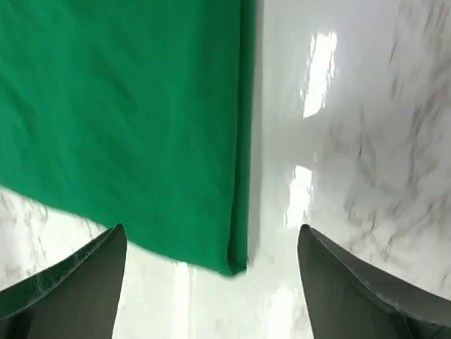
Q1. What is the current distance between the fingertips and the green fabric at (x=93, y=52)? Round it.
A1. 12 cm

